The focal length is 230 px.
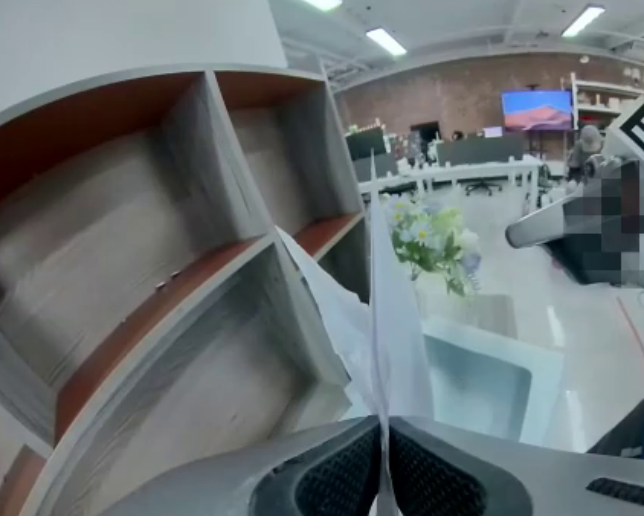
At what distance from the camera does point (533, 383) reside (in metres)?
0.216

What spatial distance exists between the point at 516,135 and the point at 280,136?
2247mm

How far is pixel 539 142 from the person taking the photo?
2.970m

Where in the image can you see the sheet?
[392,319]

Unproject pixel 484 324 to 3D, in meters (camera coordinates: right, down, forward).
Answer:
(0.368, 0.143, 0.427)

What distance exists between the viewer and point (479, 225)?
240.3cm

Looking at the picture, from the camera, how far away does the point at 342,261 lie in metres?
0.613

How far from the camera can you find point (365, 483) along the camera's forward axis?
0.069 metres

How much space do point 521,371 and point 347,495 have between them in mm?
369

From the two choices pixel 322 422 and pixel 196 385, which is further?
pixel 322 422

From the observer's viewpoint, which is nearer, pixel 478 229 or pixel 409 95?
pixel 478 229

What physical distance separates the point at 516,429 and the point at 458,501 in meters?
0.332

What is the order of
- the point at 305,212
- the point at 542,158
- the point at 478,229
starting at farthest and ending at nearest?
the point at 542,158, the point at 478,229, the point at 305,212

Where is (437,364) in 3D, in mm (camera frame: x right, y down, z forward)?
(221, 205, 379)

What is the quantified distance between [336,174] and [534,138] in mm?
4936

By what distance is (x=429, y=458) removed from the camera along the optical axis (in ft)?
0.181

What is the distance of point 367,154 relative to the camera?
244.0 cm

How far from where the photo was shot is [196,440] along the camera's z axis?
28.6 centimetres
